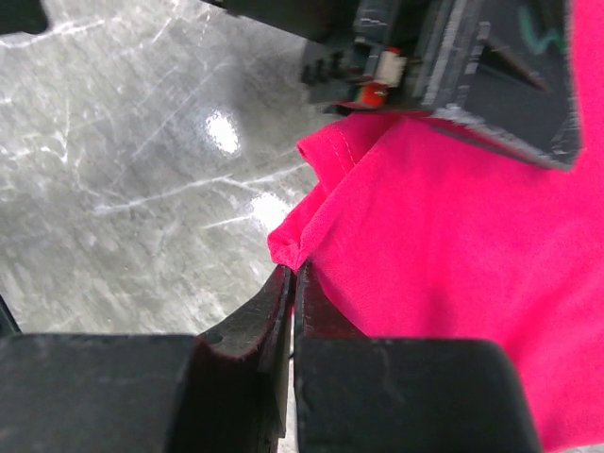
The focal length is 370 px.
How much distance separates the camera from the point at [458, 128]?
Options: 124 millimetres | 184 millimetres | 406 millimetres | 273 millimetres
124 millimetres

what depth is the point at [357, 281] at
Options: 231 millimetres | 161 millimetres
161 millimetres

The point at [368, 215] is how far from the camera?
Options: 166 millimetres | 270 millimetres
166 millimetres

If I'm looking through this camera, how far away is the point at [511, 436]?
Options: 42 millimetres | 61 millimetres | 29 millimetres
29 millimetres

